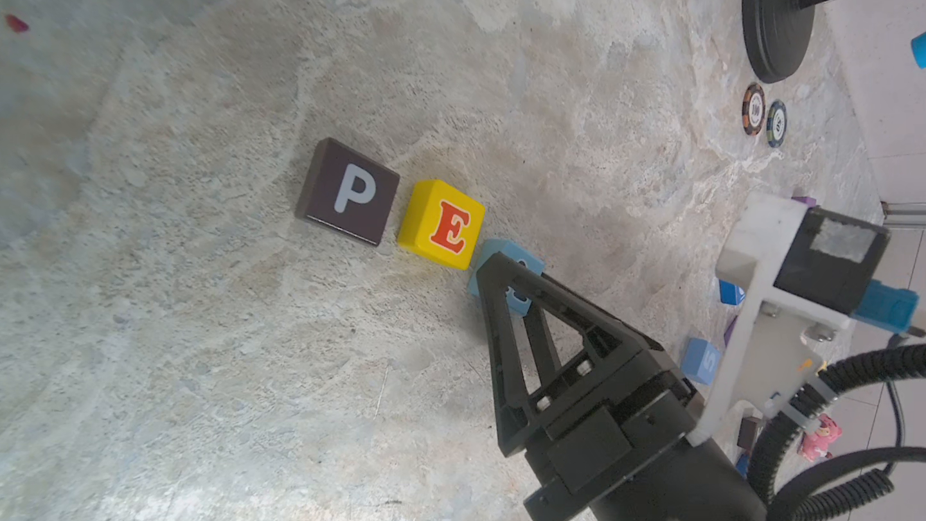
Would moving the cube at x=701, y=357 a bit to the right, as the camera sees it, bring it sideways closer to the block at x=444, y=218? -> no
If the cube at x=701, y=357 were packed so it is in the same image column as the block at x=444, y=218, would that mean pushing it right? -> no
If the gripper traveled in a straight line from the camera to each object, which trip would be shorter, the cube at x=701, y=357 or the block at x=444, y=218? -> the block
